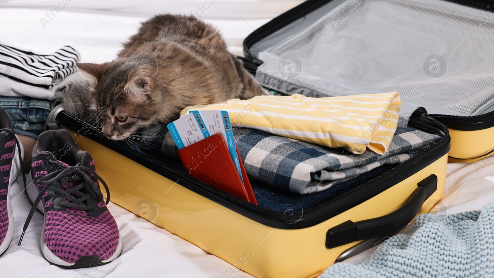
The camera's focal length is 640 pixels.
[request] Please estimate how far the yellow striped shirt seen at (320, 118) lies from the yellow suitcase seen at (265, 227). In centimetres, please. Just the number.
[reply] 19
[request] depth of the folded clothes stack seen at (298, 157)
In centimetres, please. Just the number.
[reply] 81
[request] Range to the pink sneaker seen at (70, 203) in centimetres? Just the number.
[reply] 84
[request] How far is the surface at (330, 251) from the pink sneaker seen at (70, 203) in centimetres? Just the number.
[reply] 34
